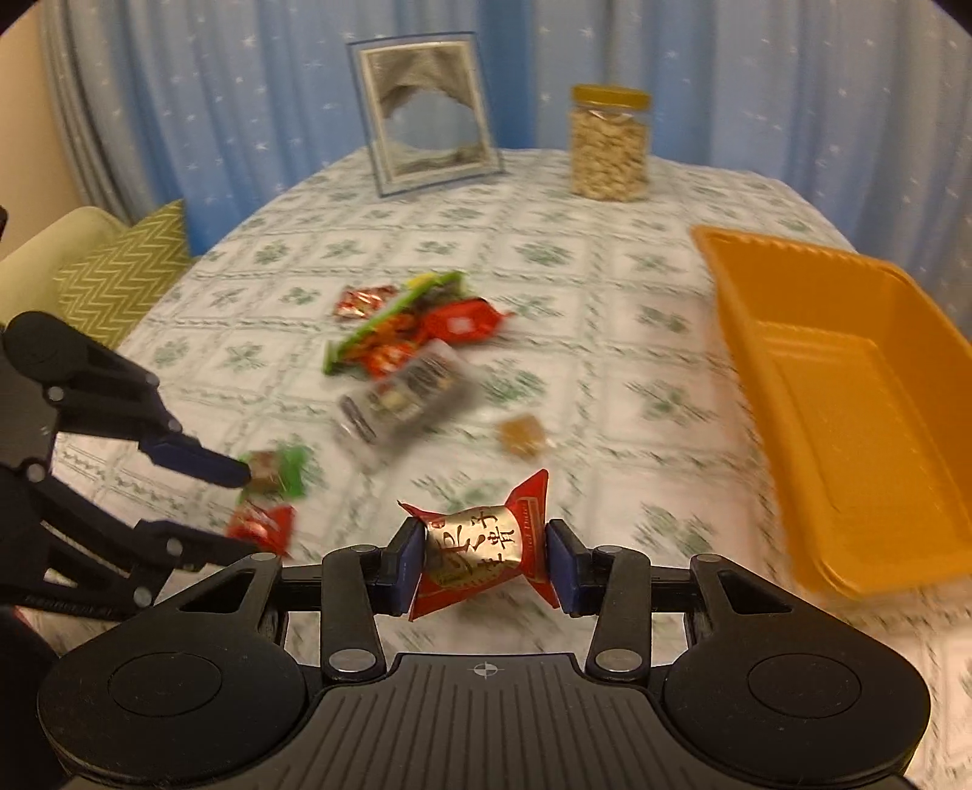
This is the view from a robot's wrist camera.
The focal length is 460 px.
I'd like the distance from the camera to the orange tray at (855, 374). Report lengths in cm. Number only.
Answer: 24.9
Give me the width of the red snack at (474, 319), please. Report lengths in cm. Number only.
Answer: 2.6
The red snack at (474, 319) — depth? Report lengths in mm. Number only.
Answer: 278
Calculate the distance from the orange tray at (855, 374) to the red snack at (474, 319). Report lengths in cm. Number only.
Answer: 28.0
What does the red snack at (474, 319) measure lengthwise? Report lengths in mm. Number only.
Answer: 54
